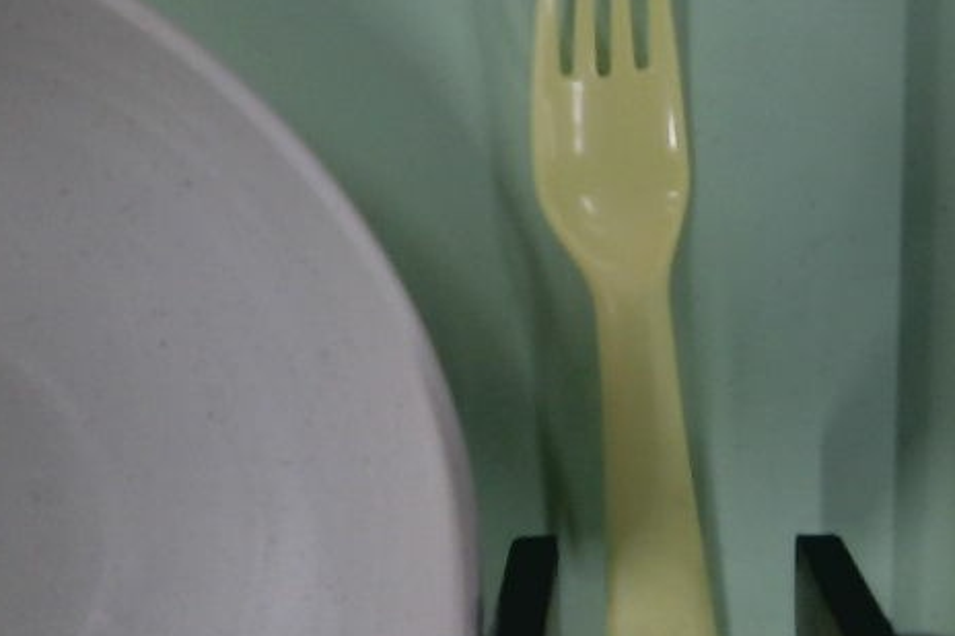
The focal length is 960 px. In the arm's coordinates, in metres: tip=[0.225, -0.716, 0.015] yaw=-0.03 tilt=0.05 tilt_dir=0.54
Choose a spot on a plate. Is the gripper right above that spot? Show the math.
Plate: pixel (210, 499)
Where the gripper would land: (672, 577)
Gap right in the picture ~ -0.079 m
Gap up in the picture ~ 0.017 m
Picture right, in the arm's axes = (cos(yaw), sin(yaw)) = (cos(-0.03), sin(-0.03)) = (1.000, -0.030)
Picture up, in the arm's axes = (-sin(yaw), cos(yaw)) = (0.030, 1.000)
Move = gap right * picture right + gap up * picture up = -0.079 * (1.000, -0.030) + 0.017 * (0.030, 1.000) = (-0.078, 0.019) m
Target = tip + move = (0.225, -0.716) + (-0.078, 0.019) = (0.147, -0.697) m
Distance to move = sqrt((-0.078)**2 + 0.019**2) = 0.080 m
Lined up (within 0.02 m)? 0.080 >= 0.02, so no
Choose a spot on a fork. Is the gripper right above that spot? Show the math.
Fork: pixel (612, 169)
Where the gripper would land: (672, 577)
Gap right in the picture ~ -0.009 m
Gap up in the picture ~ 0.072 m
Picture right, in the arm's axes = (cos(yaw), sin(yaw)) = (cos(-0.03), sin(-0.03)) = (1.000, -0.030)
Picture up, in the arm's axes = (-sin(yaw), cos(yaw)) = (0.030, 1.000)
Move = gap right * picture right + gap up * picture up = -0.009 * (1.000, -0.030) + 0.072 * (0.030, 1.000) = (-0.007, 0.072) m
Target = tip + move = (0.225, -0.716) + (-0.007, 0.072) = (0.218, -0.644) m
Distance to move = sqrt((-0.007)**2 + 0.072**2) = 0.072 m
Lined up (within 0.02 m)? 0.072 >= 0.02, so no
